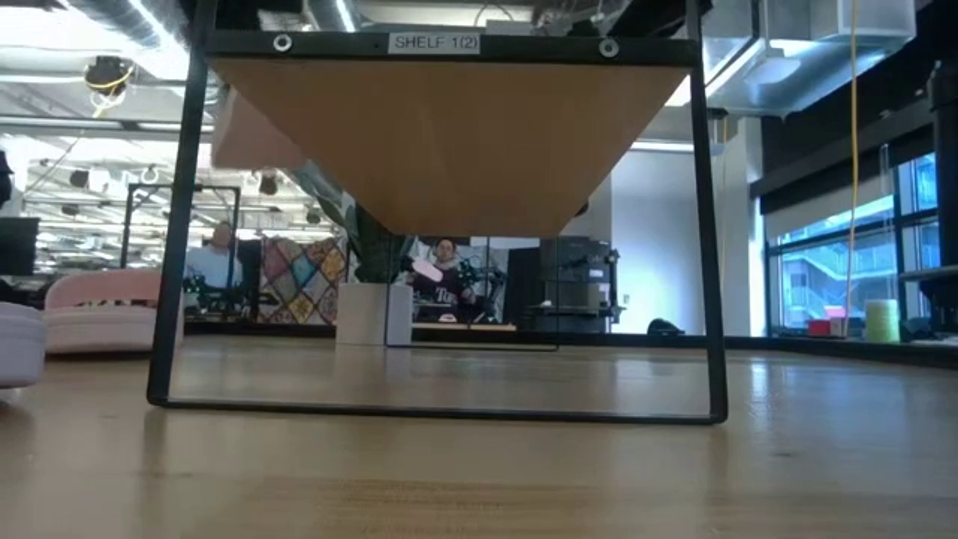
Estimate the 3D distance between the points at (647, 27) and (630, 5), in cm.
2.3
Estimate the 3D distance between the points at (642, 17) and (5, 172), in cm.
54.6
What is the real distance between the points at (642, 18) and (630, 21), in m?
0.01
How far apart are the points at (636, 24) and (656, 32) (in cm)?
6.5
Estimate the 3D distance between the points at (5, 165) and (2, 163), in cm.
0.2
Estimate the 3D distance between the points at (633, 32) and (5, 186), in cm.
54.5
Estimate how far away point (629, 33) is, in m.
0.42
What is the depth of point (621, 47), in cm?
46.9
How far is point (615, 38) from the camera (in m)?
0.42
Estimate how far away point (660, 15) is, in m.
0.41
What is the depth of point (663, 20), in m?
0.41
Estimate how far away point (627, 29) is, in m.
0.42
